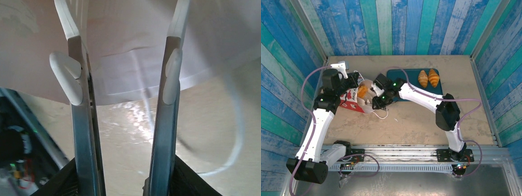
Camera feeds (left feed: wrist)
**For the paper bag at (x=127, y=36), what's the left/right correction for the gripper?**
Right by 0.002 m.

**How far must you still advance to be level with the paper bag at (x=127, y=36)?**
Approx. 0.158 m.

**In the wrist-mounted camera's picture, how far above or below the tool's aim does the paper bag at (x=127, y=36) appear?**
Up by 0.045 m.

